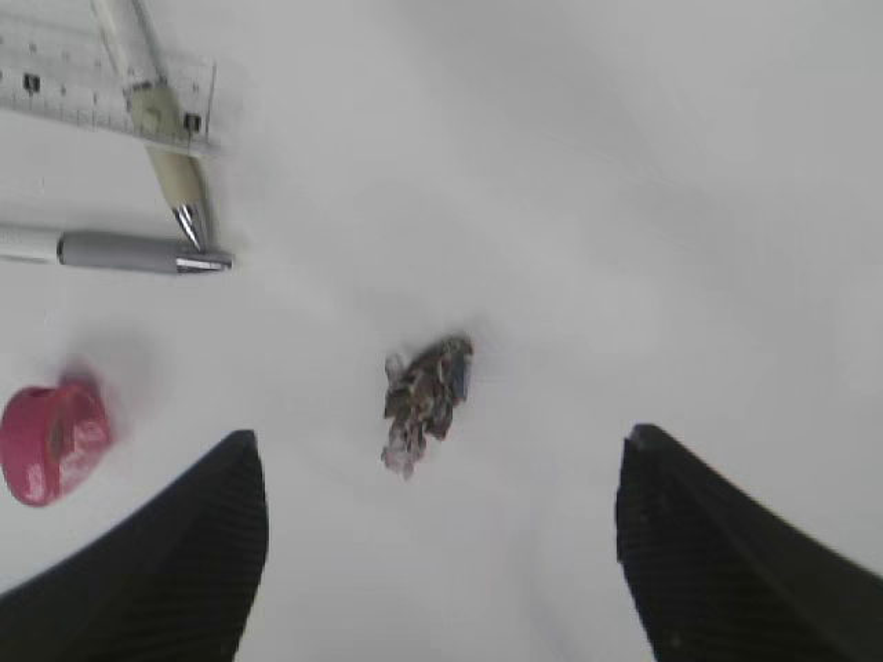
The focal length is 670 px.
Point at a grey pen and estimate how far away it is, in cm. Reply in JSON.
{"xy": [29, 244], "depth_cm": 23.2}
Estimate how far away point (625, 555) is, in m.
0.115
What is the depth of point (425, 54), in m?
0.212
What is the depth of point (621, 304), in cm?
23.7
